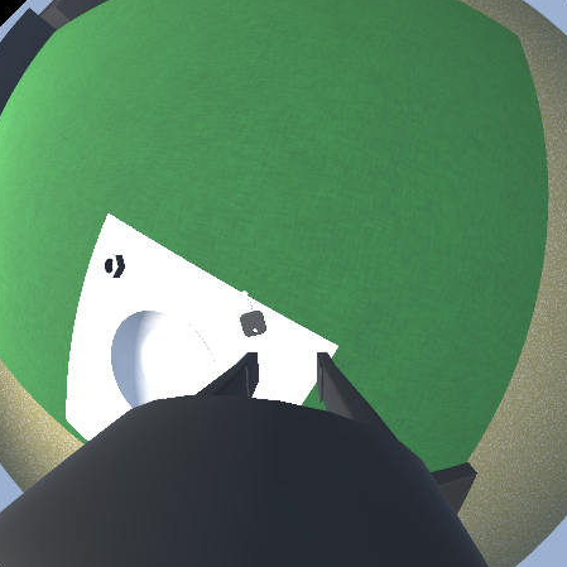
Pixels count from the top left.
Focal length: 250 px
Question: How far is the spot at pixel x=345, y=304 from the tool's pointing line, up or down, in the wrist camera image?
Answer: 35mm up

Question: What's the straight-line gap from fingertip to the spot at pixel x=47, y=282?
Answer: 387mm

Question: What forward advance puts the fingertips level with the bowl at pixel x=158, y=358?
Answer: 68mm

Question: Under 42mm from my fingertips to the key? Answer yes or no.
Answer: no

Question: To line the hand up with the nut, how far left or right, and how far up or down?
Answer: 208mm to the left; 78mm up

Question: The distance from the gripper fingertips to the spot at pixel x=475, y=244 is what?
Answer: 225mm

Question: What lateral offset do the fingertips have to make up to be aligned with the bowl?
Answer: 143mm to the left

